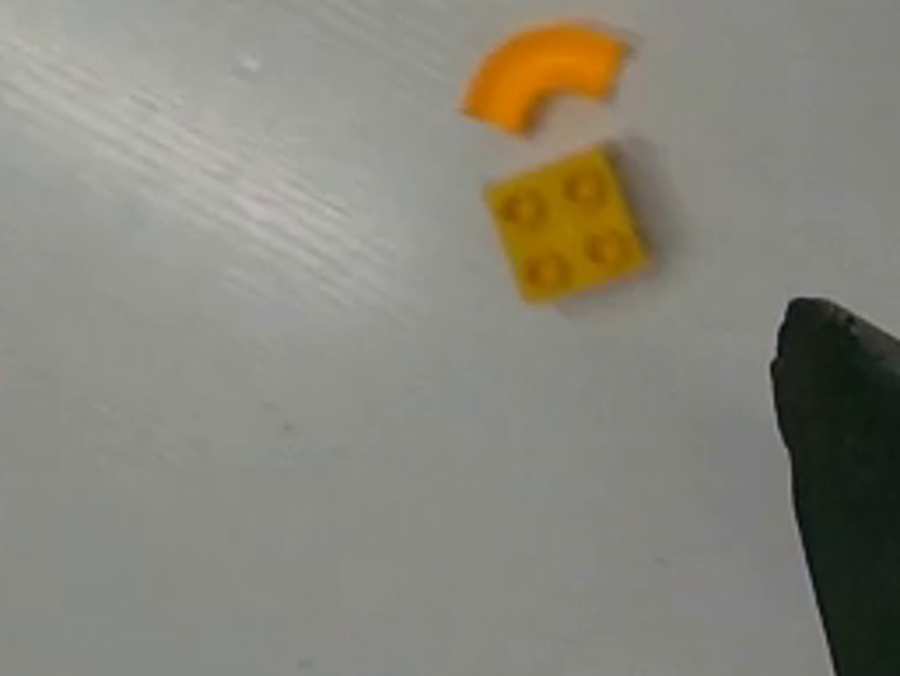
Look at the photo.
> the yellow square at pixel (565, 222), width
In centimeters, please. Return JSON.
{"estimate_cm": 3.2}
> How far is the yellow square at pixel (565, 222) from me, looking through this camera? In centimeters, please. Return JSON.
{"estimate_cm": 33.6}
